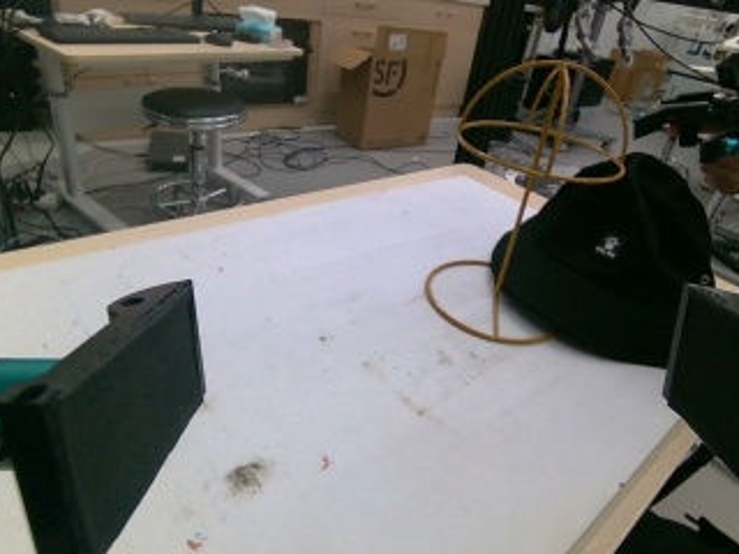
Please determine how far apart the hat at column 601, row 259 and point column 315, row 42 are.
About 108.2 in.
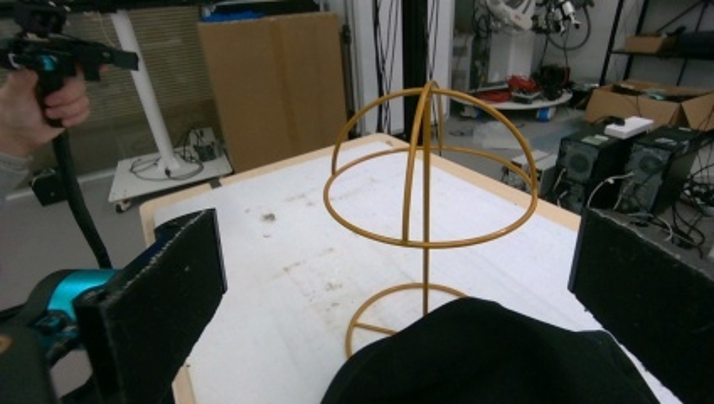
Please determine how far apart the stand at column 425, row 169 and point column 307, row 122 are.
About 80.1 in.
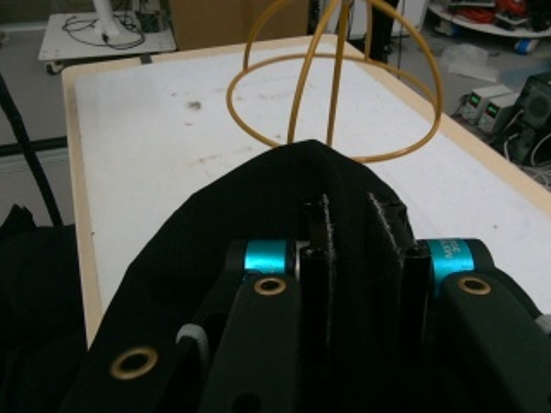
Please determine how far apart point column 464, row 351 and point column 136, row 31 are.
About 103.0 in.
